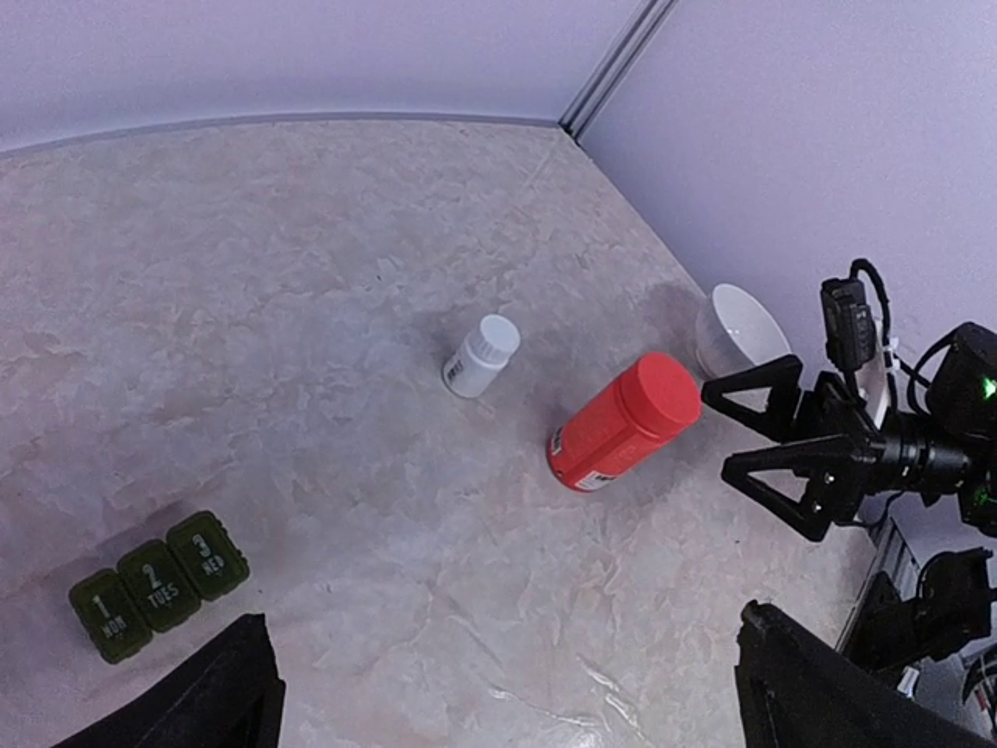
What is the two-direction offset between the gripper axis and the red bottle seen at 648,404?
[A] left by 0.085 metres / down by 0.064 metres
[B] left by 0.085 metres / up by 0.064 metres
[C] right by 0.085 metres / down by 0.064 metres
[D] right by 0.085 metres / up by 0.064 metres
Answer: C
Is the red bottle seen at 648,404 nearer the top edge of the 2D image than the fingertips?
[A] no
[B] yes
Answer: B
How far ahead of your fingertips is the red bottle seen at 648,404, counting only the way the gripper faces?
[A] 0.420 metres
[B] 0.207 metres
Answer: B
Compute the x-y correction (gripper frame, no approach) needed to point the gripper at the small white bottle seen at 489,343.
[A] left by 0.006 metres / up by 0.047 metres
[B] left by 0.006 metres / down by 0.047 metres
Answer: B
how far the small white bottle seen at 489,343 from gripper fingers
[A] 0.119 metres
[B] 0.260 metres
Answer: B
